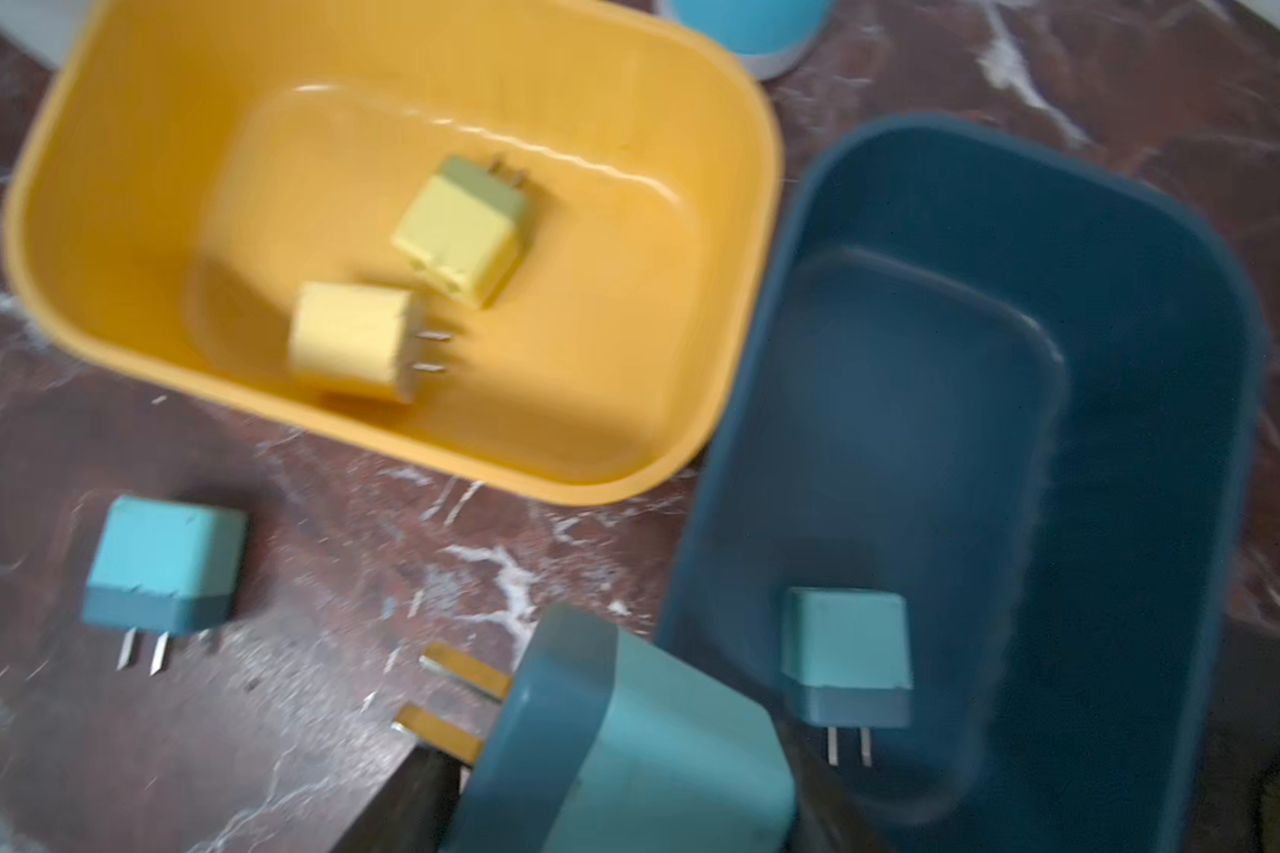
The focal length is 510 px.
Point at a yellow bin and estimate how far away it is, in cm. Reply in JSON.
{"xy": [242, 135], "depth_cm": 23.4}
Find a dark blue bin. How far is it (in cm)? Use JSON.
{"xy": [984, 440], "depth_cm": 22.8}
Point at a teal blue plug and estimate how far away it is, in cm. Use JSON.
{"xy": [166, 567], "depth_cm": 19.4}
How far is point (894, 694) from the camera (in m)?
0.19
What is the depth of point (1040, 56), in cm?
25.8
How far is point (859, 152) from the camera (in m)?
0.18
